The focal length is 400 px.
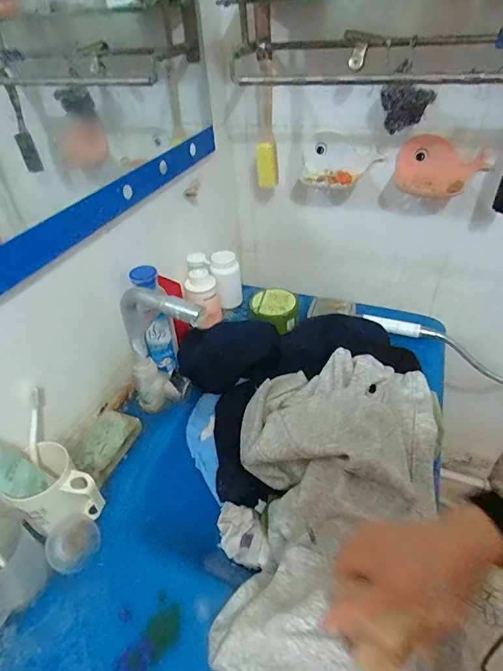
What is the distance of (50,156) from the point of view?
40.48 inches

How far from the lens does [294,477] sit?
1.982 ft

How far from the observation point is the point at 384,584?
0.370 m

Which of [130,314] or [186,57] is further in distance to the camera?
[186,57]

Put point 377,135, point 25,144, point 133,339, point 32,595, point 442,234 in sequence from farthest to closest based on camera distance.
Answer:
1. point 25,144
2. point 442,234
3. point 377,135
4. point 133,339
5. point 32,595

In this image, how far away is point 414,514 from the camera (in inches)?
19.92

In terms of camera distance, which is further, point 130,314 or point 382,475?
point 130,314

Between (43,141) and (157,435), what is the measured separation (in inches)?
31.72

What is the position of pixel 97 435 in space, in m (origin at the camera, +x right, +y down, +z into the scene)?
(-0.242, 0.157, 0.635)

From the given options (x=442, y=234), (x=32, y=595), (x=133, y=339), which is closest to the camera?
(x=32, y=595)

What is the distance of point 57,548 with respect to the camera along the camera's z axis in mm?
505

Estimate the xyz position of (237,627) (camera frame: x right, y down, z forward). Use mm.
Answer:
(-15, 303, 419)

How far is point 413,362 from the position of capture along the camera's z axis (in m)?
0.702

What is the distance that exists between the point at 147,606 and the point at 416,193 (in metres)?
0.776

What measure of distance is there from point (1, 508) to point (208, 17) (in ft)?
2.653

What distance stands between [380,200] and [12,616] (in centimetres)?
87.3

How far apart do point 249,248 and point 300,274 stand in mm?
148

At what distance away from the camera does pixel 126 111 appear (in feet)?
2.883

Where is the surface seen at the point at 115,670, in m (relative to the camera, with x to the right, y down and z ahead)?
(-0.144, 0.355, 0.429)

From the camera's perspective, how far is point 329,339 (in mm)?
735

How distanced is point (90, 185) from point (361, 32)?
2.504ft

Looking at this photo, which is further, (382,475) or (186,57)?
(186,57)

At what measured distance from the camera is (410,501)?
1.683 feet
